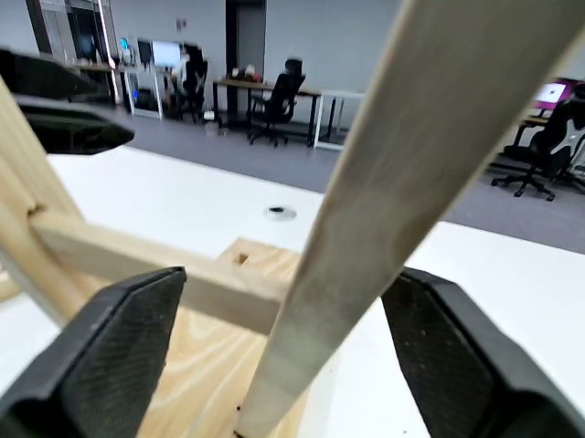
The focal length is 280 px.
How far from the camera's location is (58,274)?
13.1 cm

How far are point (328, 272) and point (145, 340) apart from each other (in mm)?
52

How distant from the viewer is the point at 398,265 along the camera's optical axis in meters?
0.07

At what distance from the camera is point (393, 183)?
0.187 ft

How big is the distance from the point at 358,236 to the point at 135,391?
0.220 feet

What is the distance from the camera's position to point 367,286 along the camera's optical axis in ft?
0.23

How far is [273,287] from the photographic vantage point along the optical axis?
101 millimetres

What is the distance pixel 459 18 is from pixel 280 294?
3.26 inches

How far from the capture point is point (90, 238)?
0.380 feet

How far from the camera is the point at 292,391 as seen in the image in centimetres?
11.3

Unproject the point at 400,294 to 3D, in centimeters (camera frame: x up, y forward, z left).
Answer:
(-1.5, 8.0, -3.3)

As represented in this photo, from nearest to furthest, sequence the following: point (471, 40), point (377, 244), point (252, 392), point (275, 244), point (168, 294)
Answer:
point (471, 40) → point (377, 244) → point (168, 294) → point (252, 392) → point (275, 244)

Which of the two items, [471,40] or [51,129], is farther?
[51,129]

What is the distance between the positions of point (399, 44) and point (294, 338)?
8.1cm

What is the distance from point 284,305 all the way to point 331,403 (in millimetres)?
148

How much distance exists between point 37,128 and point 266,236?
0.25 m

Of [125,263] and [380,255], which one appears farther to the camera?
[125,263]

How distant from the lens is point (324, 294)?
0.08m

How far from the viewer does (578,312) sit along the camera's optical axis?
11.58 inches

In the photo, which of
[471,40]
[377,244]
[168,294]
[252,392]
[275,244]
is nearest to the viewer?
[471,40]

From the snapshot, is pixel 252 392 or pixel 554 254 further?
pixel 554 254

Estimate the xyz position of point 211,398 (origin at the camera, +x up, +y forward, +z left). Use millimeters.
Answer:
(-101, 182, 49)

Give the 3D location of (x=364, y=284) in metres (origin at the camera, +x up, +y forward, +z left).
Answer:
(-0.011, 0.071, -0.020)
